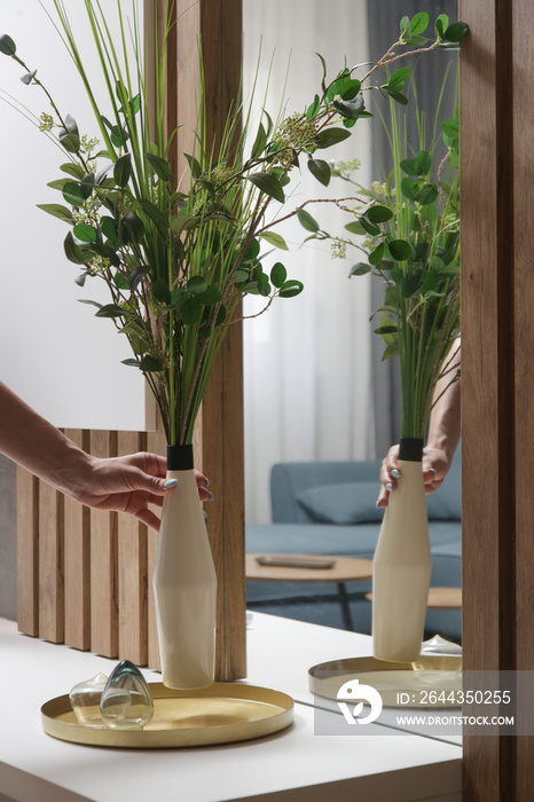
For the glass decorative object at (126, 699), the width is 0.06 m.
A gripper closing on the cream ceramic vase at (183, 581) needs an opening of about 0.07 m.
The z-distance from the camera to the glass decorative object at (126, 699) is 1.93 m.
End to end, the gold round tray at (183, 717) spans about 0.30 m.
